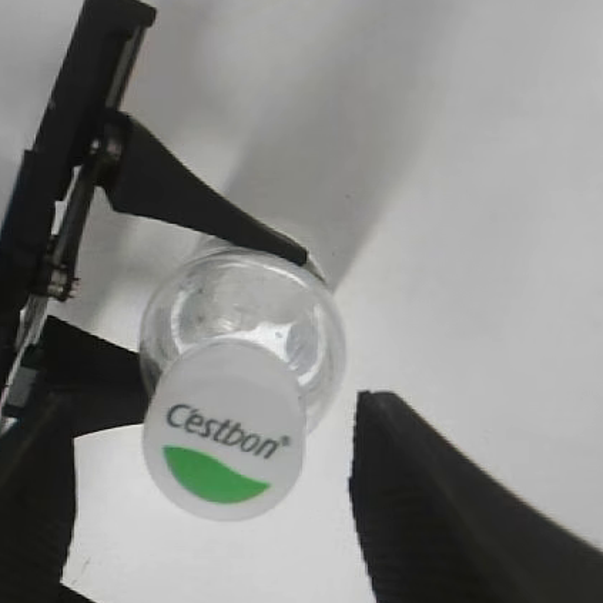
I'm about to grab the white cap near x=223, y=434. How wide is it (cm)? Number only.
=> 3.2
